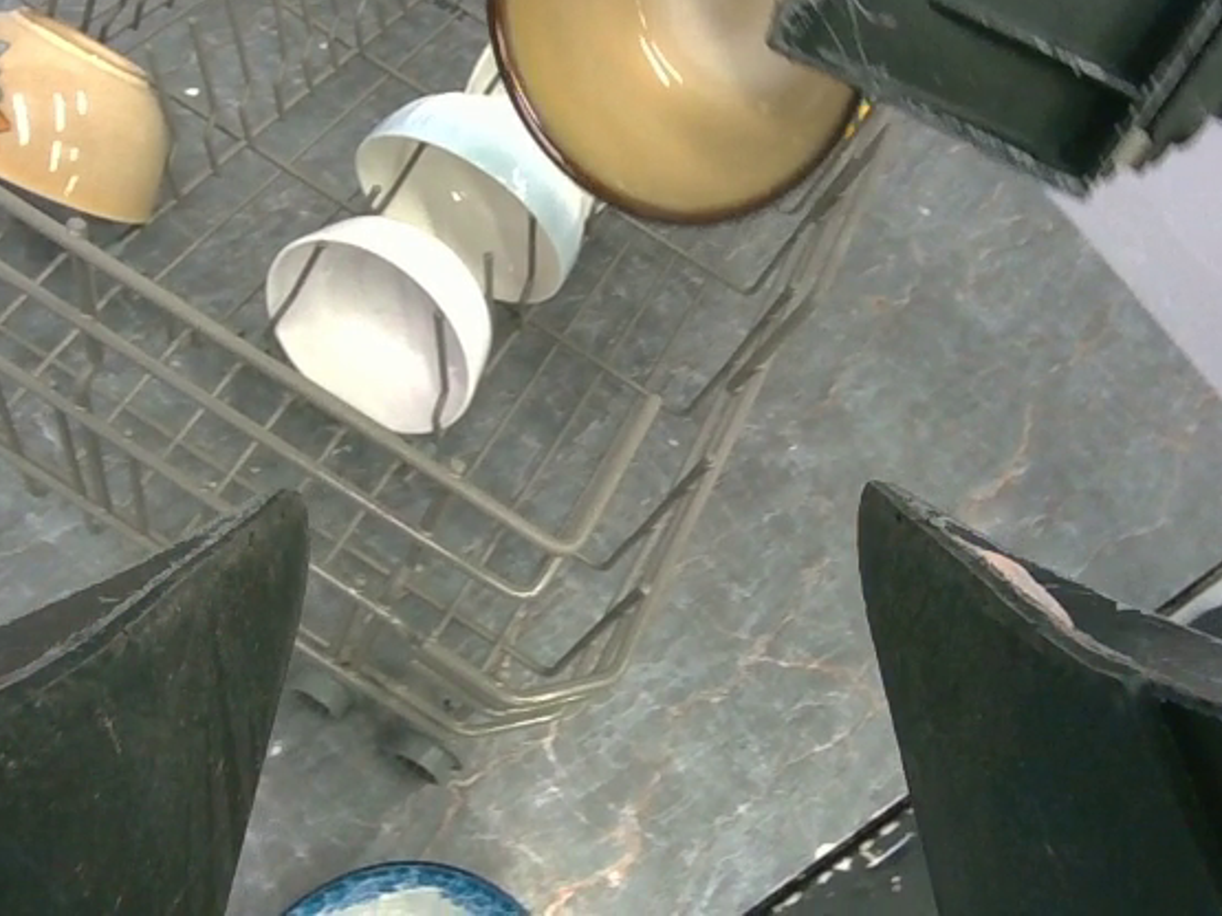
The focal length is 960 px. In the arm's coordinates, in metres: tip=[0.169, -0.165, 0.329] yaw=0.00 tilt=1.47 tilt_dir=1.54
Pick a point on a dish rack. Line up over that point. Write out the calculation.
Dish rack: at (516, 635)
Spot straight below the gripper: (363, 831)
Gap right in the image ~ 0.063 m
Gap up in the image ~ 0.092 m
Image right, in the arm's axes = (cos(yaw), sin(yaw)) = (cos(0.00), sin(0.00)) = (1.000, 0.000)
Image up, in the arm's axes = (-sin(yaw), cos(yaw)) = (0.000, 1.000)
Move = gap right * image right + gap up * image up = 0.063 * (1.000, 0.000) + 0.092 * (0.000, 1.000) = (0.063, 0.092) m
Goal = tip + move = (0.169, -0.165) + (0.063, 0.092) = (0.232, -0.073) m
Distance to move = sqrt(0.063**2 + 0.092**2) = 0.112 m
Lined up before the move (within 0.02 m)? 0.112 >= 0.02, so no
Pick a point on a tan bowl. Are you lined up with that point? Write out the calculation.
Tan bowl: at (36, 102)
Spot straight below the gripper: (363, 831)
Gap right in the image ~ -0.182 m
Gap up in the image ~ 0.256 m
Image right, in the arm's axes = (cos(yaw), sin(yaw)) = (cos(0.00), sin(0.00)) = (1.000, 0.000)
Image up, in the arm's axes = (-sin(yaw), cos(yaw)) = (0.000, 1.000)
Move = gap right * image right + gap up * image up = -0.182 * (1.000, 0.000) + 0.256 * (0.000, 1.000) = (-0.182, 0.256) m
Goal = tip + move = (0.169, -0.165) + (-0.182, 0.256) = (-0.013, 0.091) m
Distance to move = sqrt((-0.182)**2 + 0.256**2) = 0.314 m
Lined up (within 0.02 m)? 0.314 >= 0.02, so no
